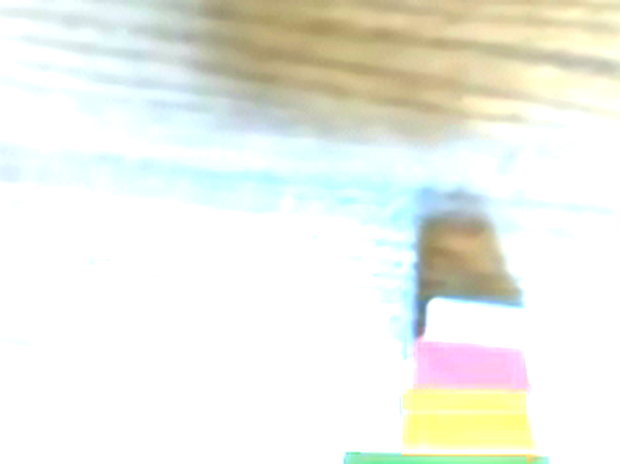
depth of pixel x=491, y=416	15.2 cm
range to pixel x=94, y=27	20.9 cm
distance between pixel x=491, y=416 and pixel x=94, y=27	12.8 cm
